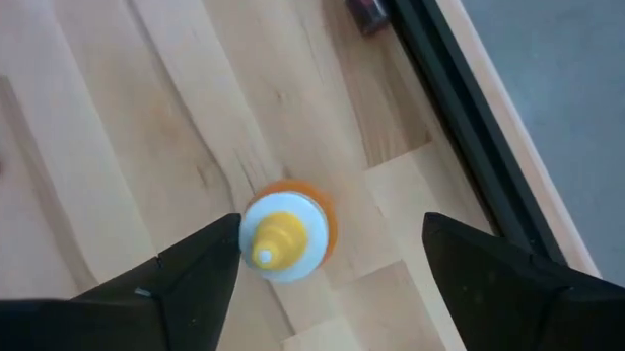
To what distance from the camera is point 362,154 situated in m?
0.194

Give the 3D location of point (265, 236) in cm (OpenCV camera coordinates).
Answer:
(-1.2, 1.6, 8.7)

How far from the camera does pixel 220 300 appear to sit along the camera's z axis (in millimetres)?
83

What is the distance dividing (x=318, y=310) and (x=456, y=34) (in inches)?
6.80

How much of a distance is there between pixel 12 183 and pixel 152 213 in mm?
93

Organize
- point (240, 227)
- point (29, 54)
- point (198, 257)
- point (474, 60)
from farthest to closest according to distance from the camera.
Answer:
point (29, 54) > point (474, 60) > point (240, 227) > point (198, 257)

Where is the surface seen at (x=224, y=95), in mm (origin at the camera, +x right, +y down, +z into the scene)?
(-53, -48, 199)

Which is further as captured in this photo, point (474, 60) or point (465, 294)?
point (474, 60)

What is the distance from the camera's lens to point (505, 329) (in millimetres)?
73

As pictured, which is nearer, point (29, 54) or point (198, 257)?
point (198, 257)

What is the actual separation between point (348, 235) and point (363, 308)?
4.3cm

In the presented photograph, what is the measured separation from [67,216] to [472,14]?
0.280 metres

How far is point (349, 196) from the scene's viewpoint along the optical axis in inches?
7.60

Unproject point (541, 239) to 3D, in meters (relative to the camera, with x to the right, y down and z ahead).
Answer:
(0.120, 0.034, 0.173)

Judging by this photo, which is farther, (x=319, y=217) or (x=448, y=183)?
(x=448, y=183)

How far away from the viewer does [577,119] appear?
0.197m

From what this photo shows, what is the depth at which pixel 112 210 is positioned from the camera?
200mm

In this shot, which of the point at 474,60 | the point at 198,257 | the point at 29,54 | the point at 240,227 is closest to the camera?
the point at 198,257

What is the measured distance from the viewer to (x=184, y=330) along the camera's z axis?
64 mm

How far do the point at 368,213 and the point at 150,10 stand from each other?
0.183 m

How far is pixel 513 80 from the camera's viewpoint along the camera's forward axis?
20.1 centimetres

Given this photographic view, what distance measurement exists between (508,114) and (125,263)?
241 millimetres

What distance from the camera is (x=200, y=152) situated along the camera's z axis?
7.81 inches
